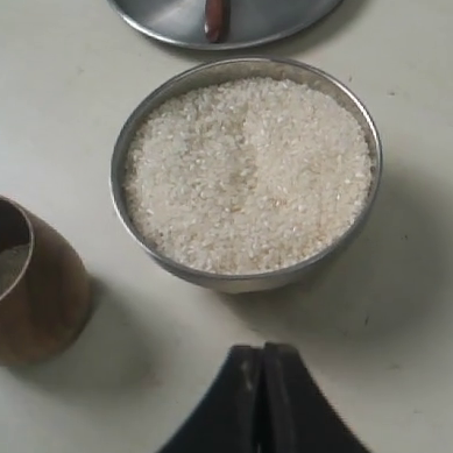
If I'm looking through this camera, how far away is the plate at (x=273, y=8)? A rough figure will do.
Answer:
Approx. 42 centimetres
Looking at the bowl at (x=257, y=66), how wide is it? A rough figure will do.
Answer:
Approx. 13 centimetres
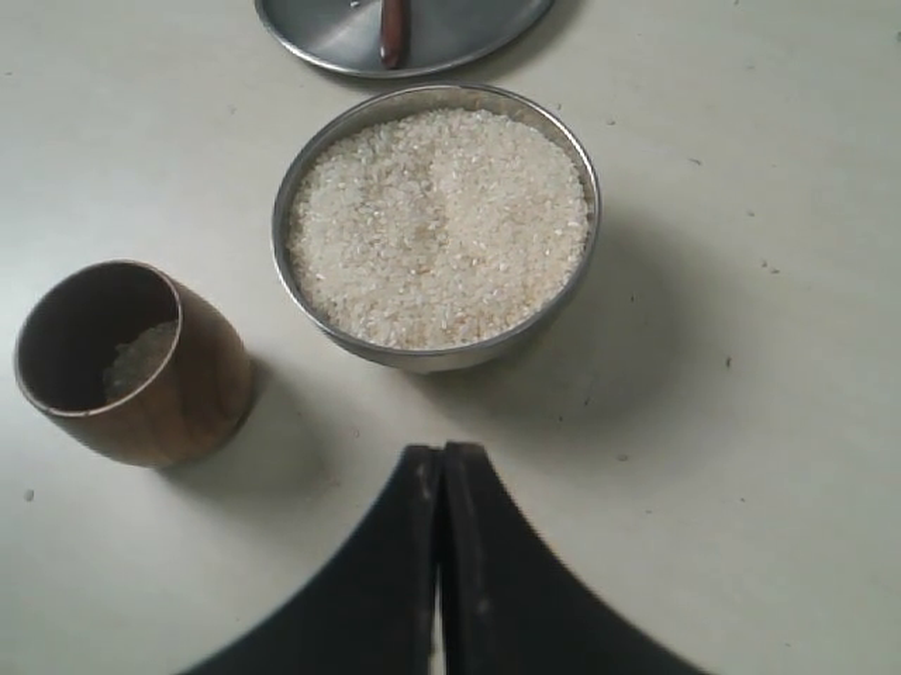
If I'm looking through this camera, how far away is the cup at (x=183, y=411)? A rough figure will do.
Answer:
Approx. 27 centimetres
Looking at the cup at (x=183, y=411), how wide is it? A rough figure will do.
Answer:
Approx. 9 centimetres
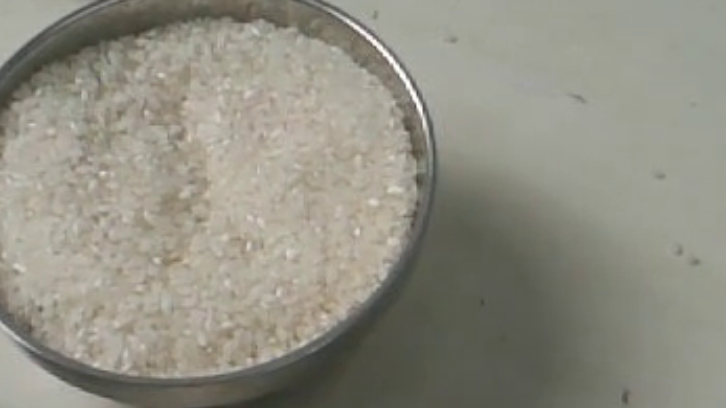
If I'm looking through this camera, how far away is the bowl at (x=137, y=11)? A rough figure will do.
Answer:
Approx. 32 centimetres
